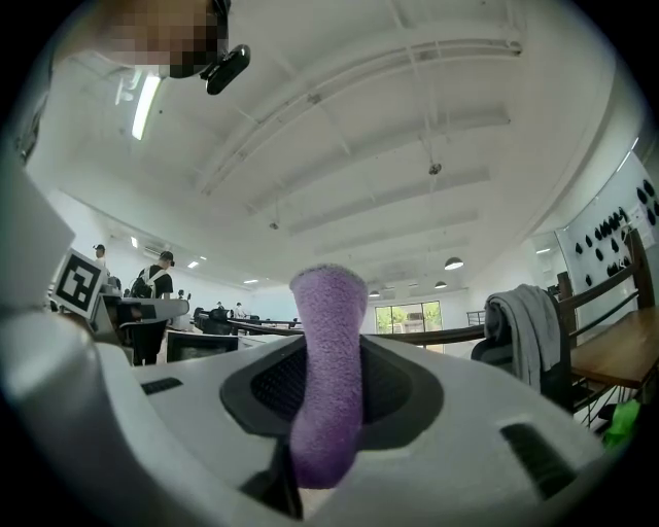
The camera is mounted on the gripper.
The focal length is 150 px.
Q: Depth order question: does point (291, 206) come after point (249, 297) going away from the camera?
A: Nope.
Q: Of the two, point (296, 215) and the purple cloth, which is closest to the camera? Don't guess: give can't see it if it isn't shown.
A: The purple cloth.
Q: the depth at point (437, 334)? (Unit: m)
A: Around 0.74 metres.
